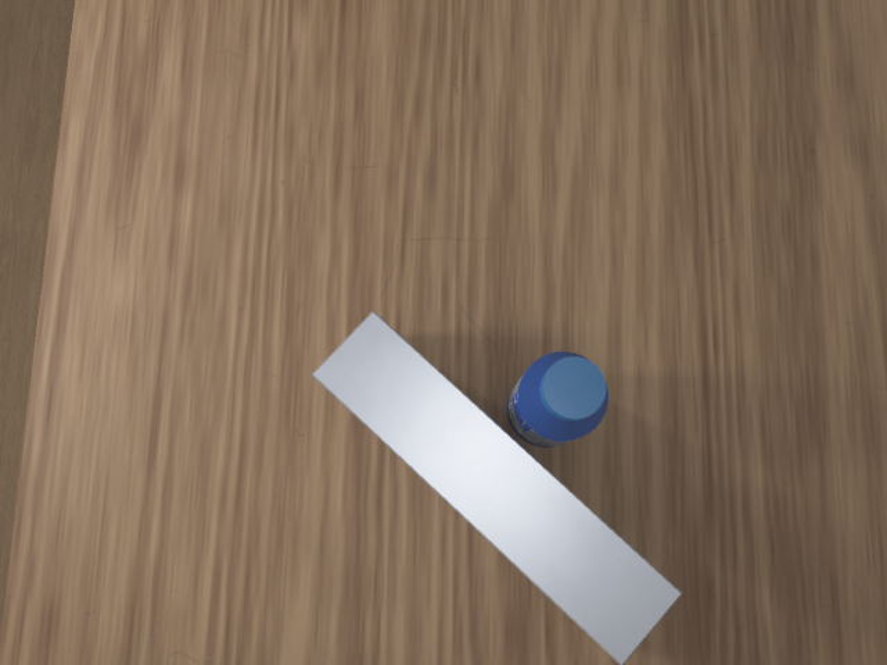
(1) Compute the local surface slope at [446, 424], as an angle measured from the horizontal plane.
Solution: 0 degrees
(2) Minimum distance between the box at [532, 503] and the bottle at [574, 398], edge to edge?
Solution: 0.4 inches
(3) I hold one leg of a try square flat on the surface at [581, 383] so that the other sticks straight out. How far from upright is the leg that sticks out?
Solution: 0 degrees
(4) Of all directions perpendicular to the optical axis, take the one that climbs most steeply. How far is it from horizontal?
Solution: 11 degrees
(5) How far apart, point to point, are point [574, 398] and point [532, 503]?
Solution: 2.6 inches
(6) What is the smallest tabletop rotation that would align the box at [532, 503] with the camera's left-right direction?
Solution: 43 degrees
